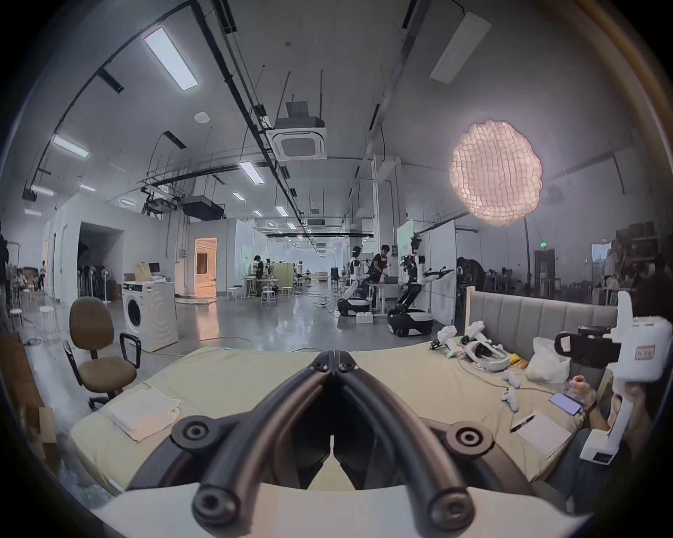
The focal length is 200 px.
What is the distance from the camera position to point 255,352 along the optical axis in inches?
44.53

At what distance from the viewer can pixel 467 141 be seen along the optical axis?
43.52 inches

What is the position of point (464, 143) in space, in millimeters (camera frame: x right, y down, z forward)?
(994, -990, 1137)

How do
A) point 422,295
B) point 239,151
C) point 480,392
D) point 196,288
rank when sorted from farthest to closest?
point 196,288, point 239,151, point 422,295, point 480,392

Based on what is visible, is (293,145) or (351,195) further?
(351,195)

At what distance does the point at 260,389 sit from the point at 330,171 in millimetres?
7877

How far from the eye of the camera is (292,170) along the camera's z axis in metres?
7.098

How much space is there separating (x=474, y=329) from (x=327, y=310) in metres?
4.047

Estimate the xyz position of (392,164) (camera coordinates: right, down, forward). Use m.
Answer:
(1.298, -2.504, 4.162)

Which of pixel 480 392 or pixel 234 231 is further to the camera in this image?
pixel 234 231

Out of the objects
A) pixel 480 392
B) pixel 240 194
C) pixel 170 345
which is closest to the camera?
pixel 480 392

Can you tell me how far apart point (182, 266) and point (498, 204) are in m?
8.619

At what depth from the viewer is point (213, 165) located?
18.508 ft

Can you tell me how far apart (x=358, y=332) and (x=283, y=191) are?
5.002 meters

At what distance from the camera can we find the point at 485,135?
0.953 meters

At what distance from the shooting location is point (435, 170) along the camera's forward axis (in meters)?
6.830

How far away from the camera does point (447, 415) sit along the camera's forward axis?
50.4cm

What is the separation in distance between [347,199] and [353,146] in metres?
2.918

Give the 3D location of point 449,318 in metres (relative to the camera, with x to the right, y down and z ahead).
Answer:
(1.823, 0.784, 2.827)

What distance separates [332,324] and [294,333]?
847 mm

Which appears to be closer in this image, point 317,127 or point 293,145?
point 317,127

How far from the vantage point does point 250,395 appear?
0.657 m

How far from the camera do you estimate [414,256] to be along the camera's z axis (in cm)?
284.6
